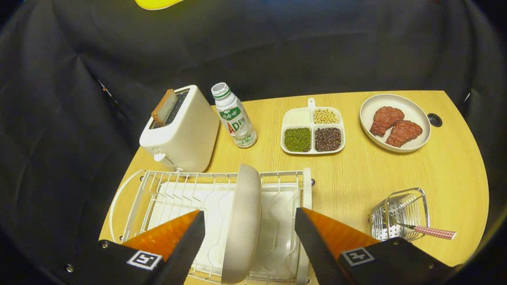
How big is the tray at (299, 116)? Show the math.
Actual size ≈ 16.0 cm
Opposite edges: (281, 126), (344, 126)
Size in the image = 344 − 281 = 63 px
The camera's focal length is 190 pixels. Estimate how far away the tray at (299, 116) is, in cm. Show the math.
Distance from the camera = focal length × actual size ÷ size in the image = 190 × 16.0 ÷ 63 = 48.3 cm
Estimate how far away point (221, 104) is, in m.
0.390
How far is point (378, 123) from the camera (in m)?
0.398
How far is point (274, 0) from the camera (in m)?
0.389
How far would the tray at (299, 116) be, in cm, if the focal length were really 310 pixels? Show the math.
Distance from the camera = focal length × actual size ÷ size in the image = 310 × 16.0 ÷ 63 = 78.7 cm
